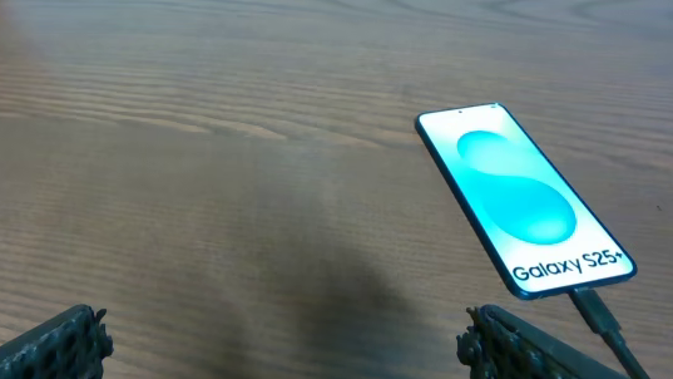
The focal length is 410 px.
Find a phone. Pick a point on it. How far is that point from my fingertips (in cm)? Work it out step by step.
Where the fingertips would meet: at (275, 331), depth ≈ 9.5 cm
Phone: at (550, 246), depth ≈ 24.0 cm
Forward = object depth − fingertip depth = 24.0 − 9.5 = 14.5 cm
Right of the fingertips ≈ 16.2 cm
Down from the fingertips ≈ 0.2 cm
Distance = √(forward² + right² + down²) = √(14.5² + 16.2² + 0.2²) = 21.7 cm
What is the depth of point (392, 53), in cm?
39.2
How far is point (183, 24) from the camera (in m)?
0.435
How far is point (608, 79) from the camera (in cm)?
36.1
